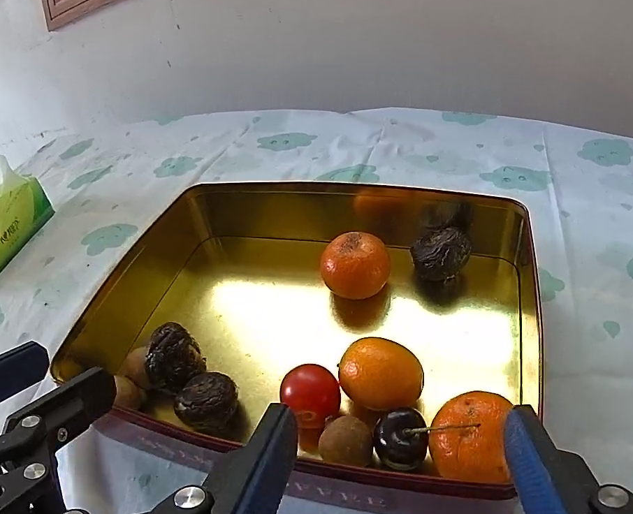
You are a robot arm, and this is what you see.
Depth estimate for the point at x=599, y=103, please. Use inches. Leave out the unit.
18.5
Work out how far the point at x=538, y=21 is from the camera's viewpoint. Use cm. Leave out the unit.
44.5
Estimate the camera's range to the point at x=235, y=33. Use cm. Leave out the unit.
62.0
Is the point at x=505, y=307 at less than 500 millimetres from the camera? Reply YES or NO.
YES
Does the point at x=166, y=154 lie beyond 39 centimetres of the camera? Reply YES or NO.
YES
